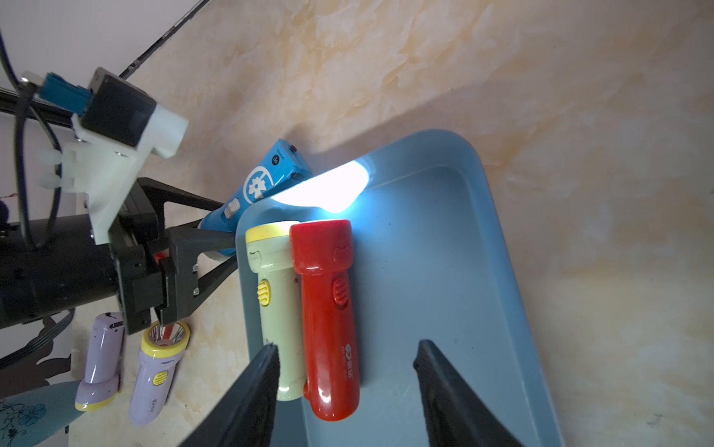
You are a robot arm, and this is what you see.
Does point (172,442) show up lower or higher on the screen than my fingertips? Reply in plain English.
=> In the photo, point (172,442) appears lower than the fingertips.
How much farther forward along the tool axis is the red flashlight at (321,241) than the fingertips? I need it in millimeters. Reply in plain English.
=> Along where the gripper points, the separation between its tips and the red flashlight at (321,241) is 81 millimeters.
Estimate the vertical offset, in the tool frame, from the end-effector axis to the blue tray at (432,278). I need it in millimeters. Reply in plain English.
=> The up/down move of the end effector in its own frame that lines it up with the blue tray at (432,278) is 24 millimeters down.
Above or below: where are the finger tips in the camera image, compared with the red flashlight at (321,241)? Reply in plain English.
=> The finger tips appear below the red flashlight at (321,241) in the camera image.
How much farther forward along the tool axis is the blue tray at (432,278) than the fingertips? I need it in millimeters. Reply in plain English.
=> Along where the gripper points, the separation between its tips and the blue tray at (432,278) is 73 millimeters.
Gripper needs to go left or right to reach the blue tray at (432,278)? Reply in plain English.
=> The side of the gripper that the blue tray at (432,278) is on is the right.
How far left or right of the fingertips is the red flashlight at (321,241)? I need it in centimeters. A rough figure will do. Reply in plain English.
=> The left/right gap between the gripper fingers and the red flashlight at (321,241) measures 2 centimeters to the left.
